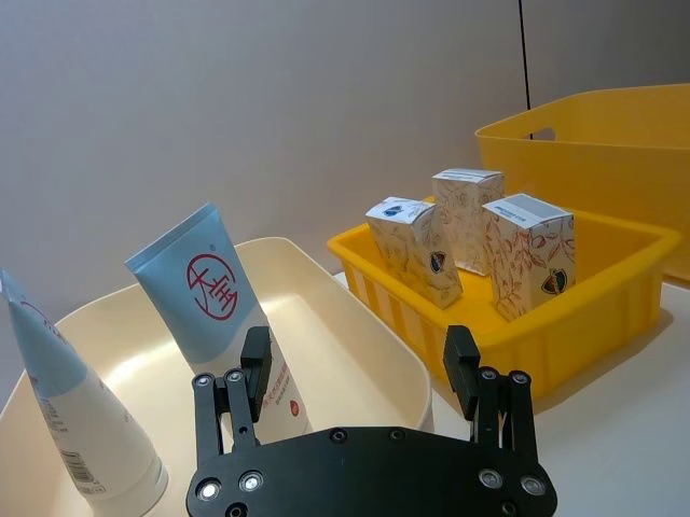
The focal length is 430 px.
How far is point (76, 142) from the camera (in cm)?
38.5
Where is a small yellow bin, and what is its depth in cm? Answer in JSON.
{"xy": [593, 320], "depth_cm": 27.0}
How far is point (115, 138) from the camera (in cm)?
39.7
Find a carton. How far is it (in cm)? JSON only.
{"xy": [530, 234], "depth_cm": 28.0}
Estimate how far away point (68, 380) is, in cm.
22.6
